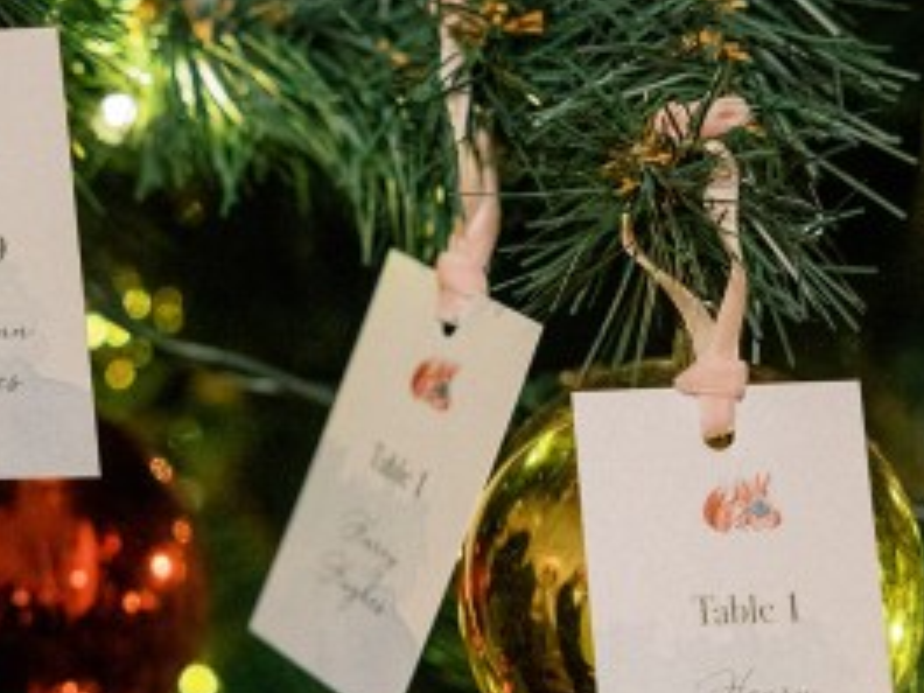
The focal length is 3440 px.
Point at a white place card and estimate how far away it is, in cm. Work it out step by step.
Pixel: (393, 488)
Endpoints: (327, 684), (432, 271)
Span in the image = √((432 - 327)² + (684 - 271)²) = 426 px
Real span ≈ 8.1 cm
Distance = focal length · real span / span in the image = 3440 · 8.1 / 426 = 65.4 cm
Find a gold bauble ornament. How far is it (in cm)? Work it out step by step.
Pixel: (554, 589)
Endpoints: (460, 610), (922, 547)
Span in the image = √((922 - 460)² + (610 - 547)²) = 466 px
Real span ≈ 8.3 cm
Distance = focal length · real span / span in the image = 3440 · 8.3 / 466 = 61.3 cm
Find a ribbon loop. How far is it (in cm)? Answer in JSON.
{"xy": [467, 141], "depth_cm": 64.6}
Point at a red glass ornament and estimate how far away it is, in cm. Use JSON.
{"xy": [43, 617], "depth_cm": 68.5}
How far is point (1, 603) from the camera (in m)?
0.685
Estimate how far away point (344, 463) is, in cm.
66.5
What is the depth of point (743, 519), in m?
0.602
